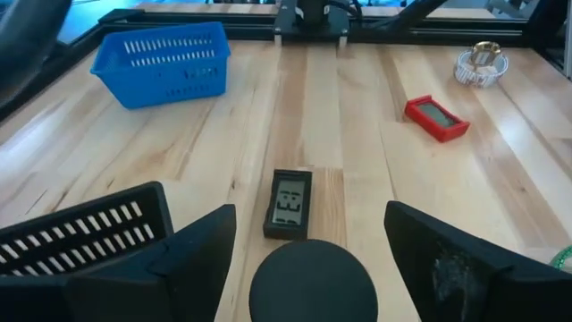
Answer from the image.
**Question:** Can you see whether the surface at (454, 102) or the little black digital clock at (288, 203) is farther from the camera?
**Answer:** The surface at (454, 102)

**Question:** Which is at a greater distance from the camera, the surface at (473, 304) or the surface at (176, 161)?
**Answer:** The surface at (176, 161)

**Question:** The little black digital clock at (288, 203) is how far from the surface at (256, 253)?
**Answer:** 47 mm

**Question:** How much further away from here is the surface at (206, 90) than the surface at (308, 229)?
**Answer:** 133 mm

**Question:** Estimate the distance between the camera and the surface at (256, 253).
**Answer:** 223 mm

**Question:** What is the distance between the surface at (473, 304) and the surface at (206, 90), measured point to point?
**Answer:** 360 mm

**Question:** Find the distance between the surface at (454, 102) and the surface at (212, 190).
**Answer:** 312 mm

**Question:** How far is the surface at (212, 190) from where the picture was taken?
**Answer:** 266 mm

